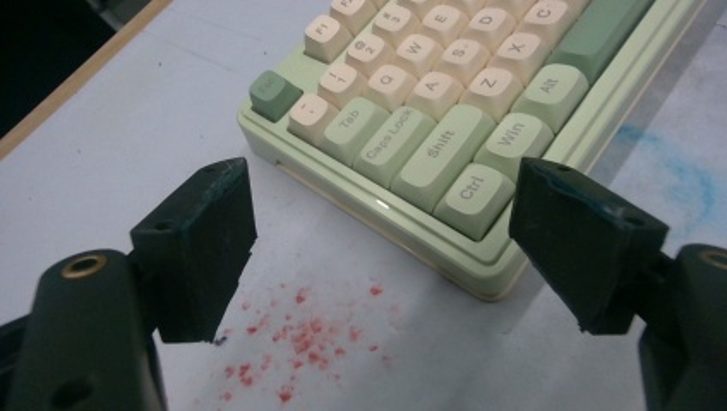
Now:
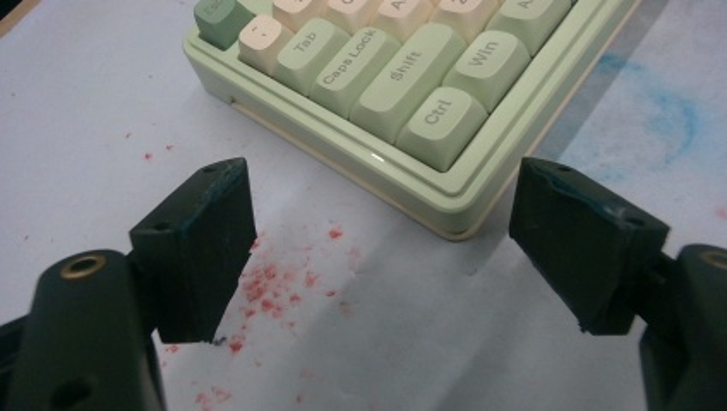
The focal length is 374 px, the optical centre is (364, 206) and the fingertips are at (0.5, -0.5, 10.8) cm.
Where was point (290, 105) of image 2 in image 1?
[334, 173]
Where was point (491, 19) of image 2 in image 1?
[515, 101]
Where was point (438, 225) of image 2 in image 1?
[473, 287]
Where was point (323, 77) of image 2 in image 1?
[366, 152]
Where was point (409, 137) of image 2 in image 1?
[445, 209]
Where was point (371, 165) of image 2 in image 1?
[407, 230]
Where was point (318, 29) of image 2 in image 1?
[360, 107]
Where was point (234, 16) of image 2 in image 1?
[284, 94]
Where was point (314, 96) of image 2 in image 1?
[357, 167]
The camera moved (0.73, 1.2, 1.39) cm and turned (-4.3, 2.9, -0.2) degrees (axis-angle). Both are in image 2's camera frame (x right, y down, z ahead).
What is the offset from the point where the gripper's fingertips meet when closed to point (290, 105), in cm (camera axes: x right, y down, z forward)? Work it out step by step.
Match in image 1: (334, 173)
Lens distortion: small
With the camera's turn undone = (334, 173) rotated by (4.3, -2.9, 0.2) degrees = (315, 144)
Parallax in y = 144 - 105 = 39 px
Pixels from centre = 144 - 206 = -62 px
Depth = (focal length * move down - pixels from centre * move ahead) / parallax = (374 * 1.2 - (-62) * 1.39) / 39 = (448.8 - (-86.18)) / 39 = 534.98 / 39 = 13.7 cm
Right of the camera = (x - centre x) * depth / focal length = (290 - 364) * 13.7 / 374 = -2.7 cm
Down from the camera = (y - centre y) * depth / focal length = (105 - 206) * 13.7 / 374 = -3.7 cm
Offset = (right, down, depth) - fingertips = (-2.7, -3.7, 13.7) - (0.5, -0.5, 10.8) = (-3.2, -3.2, 2.9) cm
Is that point where the fingertips would close? no
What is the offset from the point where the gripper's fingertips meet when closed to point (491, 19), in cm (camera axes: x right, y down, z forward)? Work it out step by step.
Match in image 1: (515, 101)
Lens distortion: small
With the camera's turn undone = (515, 101) rotated by (4.3, -2.9, 0.2) degrees = (497, 73)
Parallax in y = 73 - 19 = 54 px
Pixels from centre = 73 - 206 = -133 px
Depth = (focal length * move down - pixels from centre * move ahead) / parallax = (374 * 1.2 - (-133) * 1.39) / 54 = (448.8 - (-184.87)) / 54 = 633.67 / 54 = 11.7 cm
Right of the camera = (x - centre x) * depth / focal length = (491 - 364) * 11.7 / 374 = 4.0 cm
Down from the camera = (y - centre y) * depth / focal length = (19 - 206) * 11.7 / 374 = -5.9 cm
Offset = (right, down, depth) - fingertips = (4.0, -5.9, 11.7) - (0.5, -0.5, 10.8) = (3.5, -5.4, 0.9) cm
Is that point where the fingertips would close? no
